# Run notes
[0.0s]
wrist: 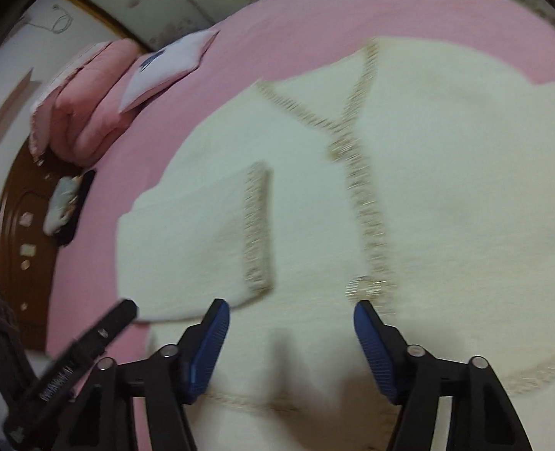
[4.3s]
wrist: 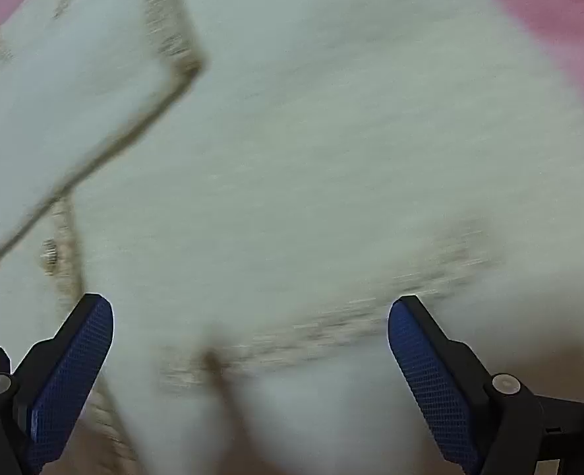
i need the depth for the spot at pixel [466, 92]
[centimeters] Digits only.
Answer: 13.5
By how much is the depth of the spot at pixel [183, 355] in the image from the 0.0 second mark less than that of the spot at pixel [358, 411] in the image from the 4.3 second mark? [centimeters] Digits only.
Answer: 6.9
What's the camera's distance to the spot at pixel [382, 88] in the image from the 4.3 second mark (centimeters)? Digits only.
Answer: 14.6
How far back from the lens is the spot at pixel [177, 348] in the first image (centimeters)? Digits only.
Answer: 7.3
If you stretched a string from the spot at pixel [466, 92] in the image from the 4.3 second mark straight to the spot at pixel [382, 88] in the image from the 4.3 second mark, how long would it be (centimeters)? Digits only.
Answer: 3.3
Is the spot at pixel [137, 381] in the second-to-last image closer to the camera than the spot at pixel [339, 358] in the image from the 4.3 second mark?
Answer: Yes
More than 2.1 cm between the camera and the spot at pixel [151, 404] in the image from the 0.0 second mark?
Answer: Yes
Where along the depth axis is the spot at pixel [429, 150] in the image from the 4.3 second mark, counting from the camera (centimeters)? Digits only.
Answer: 13.9
